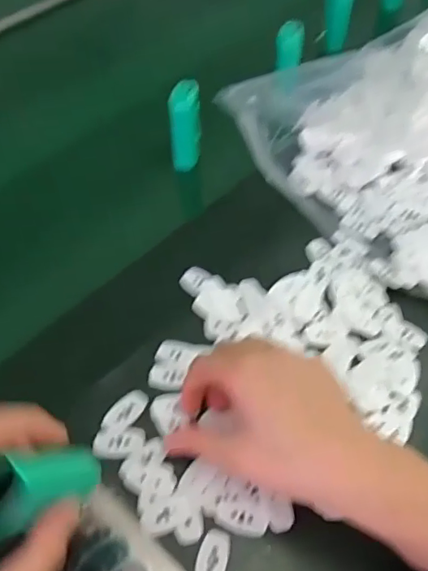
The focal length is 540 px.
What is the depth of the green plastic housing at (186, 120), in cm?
48.7
